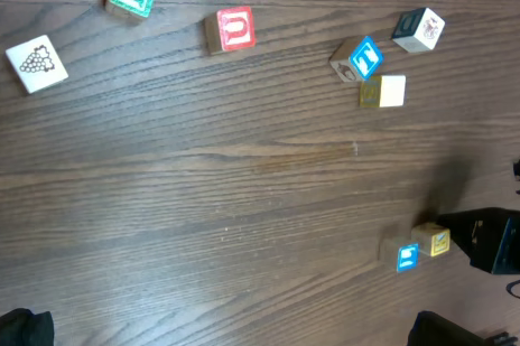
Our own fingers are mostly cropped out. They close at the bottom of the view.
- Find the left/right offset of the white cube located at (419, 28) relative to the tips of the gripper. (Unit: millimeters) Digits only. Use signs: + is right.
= 200
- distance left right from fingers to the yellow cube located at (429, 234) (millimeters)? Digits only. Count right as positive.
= 263
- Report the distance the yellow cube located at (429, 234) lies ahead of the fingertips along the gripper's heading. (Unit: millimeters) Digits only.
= 312
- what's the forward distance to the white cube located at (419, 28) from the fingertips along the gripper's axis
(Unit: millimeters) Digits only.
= 321
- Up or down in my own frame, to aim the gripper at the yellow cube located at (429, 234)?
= down
